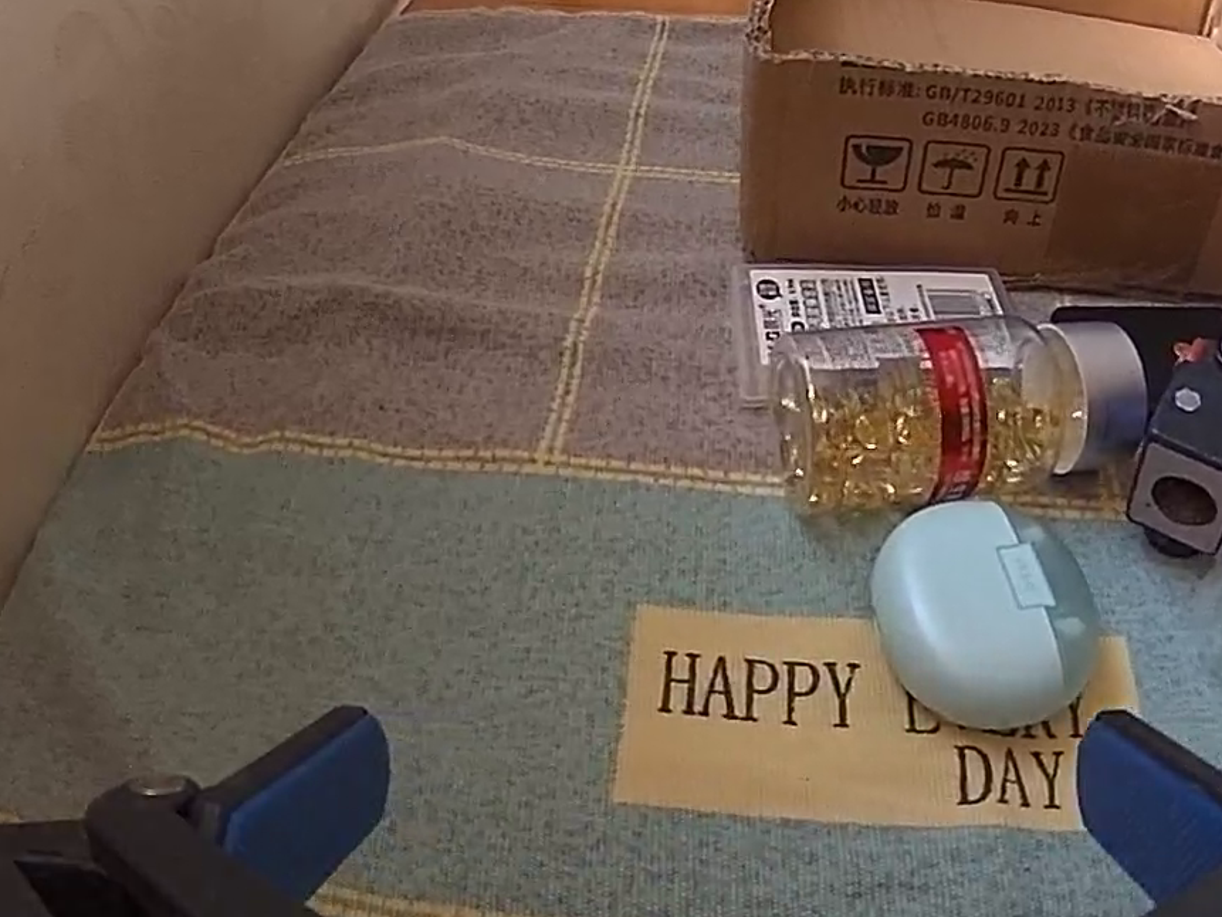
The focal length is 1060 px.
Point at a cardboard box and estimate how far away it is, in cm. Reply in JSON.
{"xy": [1018, 87], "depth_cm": 28.8}
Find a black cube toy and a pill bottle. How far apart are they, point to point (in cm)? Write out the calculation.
Black cube toy: pixel (1200, 453), depth ≈ 23.1 cm
Pill bottle: pixel (924, 415), depth ≈ 24.7 cm
Gap in the image plane ≈ 6.4 cm
Depth gap = 24.7 - 23.1 = 1.6 cm
Total distance = √(gap in the image plane² + depth gap²) = √(6.4² + 1.6²) = 6.6 cm
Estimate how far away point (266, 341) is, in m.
0.304
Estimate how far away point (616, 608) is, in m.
0.250
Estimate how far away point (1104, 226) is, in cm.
32.2
